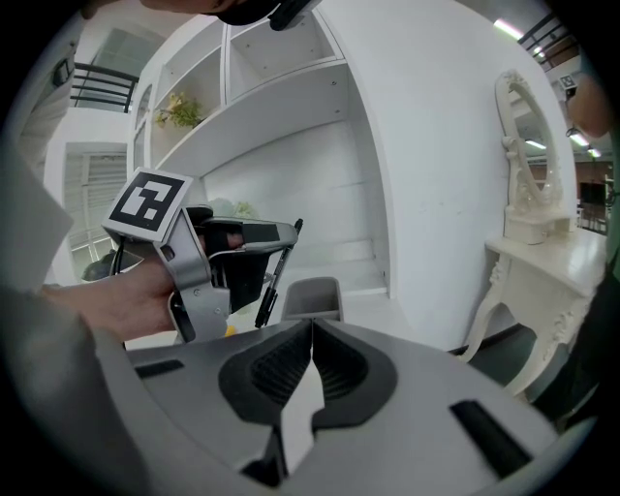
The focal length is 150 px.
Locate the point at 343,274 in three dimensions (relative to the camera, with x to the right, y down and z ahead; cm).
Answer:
(9.2, 8.1, 42.5)

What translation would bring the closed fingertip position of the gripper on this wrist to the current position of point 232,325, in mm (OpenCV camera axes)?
(-168, 119, 168)

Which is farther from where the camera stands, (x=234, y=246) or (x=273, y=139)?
(x=273, y=139)

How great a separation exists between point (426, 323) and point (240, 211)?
2.709 ft

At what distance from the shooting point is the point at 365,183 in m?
0.42

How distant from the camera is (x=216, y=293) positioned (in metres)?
0.11

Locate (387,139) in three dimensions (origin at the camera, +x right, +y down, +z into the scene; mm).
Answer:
(255, -363, 397)

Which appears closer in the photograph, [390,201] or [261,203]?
[390,201]

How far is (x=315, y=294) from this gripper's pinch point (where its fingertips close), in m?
0.16

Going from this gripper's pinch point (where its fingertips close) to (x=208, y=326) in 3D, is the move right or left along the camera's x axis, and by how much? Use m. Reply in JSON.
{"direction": "left", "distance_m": 0.080}

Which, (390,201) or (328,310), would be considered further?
(328,310)

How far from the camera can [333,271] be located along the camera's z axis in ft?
1.50

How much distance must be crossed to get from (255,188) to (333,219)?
13.22 inches

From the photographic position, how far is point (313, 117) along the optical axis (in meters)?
0.37

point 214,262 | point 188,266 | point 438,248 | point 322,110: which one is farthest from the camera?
point 438,248

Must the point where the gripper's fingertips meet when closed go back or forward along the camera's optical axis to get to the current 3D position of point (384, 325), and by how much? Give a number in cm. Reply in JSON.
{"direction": "forward", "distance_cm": 12.5}

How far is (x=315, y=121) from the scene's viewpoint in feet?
1.30

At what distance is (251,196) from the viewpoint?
1.820ft

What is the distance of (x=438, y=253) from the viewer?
0.46 meters

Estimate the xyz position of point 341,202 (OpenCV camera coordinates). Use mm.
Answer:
(101, -154, 490)

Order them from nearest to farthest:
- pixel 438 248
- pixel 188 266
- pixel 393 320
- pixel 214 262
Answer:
pixel 188 266, pixel 214 262, pixel 393 320, pixel 438 248

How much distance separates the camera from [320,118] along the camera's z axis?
1.257ft

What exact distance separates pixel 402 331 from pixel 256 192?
0.62 meters

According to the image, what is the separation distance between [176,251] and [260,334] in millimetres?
83

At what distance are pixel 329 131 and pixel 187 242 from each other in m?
0.54

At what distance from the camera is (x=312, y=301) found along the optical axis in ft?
0.88

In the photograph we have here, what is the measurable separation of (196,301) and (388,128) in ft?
2.10
